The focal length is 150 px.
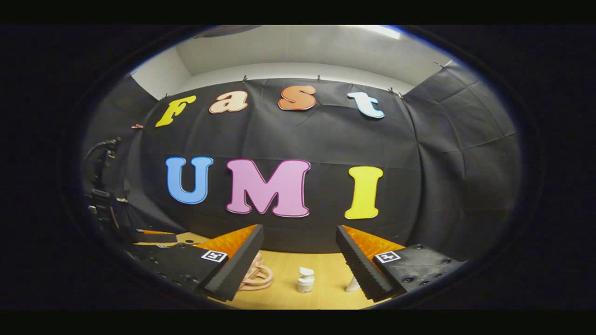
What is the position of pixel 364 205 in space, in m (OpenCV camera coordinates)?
(0.304, 0.181, 0.626)

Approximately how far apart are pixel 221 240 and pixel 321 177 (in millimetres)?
574

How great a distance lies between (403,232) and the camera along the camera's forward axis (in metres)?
0.61

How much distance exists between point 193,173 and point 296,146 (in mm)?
560

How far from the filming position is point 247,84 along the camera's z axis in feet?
2.58

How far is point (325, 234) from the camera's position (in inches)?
24.46

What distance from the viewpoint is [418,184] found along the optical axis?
2.114ft

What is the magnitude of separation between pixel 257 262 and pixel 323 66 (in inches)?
87.24

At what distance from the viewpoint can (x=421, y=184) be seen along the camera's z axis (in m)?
0.65

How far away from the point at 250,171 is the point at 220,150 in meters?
0.22

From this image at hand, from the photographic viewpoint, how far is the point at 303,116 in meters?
0.73

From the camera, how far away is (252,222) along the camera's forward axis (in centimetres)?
62.7

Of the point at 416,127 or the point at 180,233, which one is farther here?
the point at 416,127

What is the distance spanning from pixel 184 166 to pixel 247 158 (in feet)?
1.27

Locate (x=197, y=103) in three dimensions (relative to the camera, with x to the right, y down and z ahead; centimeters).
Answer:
(-68.5, -51.9, 71.7)

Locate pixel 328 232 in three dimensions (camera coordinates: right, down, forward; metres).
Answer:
(0.133, 0.321, 0.621)

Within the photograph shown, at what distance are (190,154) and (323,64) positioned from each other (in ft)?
6.36

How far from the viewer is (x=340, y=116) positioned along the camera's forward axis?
0.73 metres

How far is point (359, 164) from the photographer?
65.7 cm
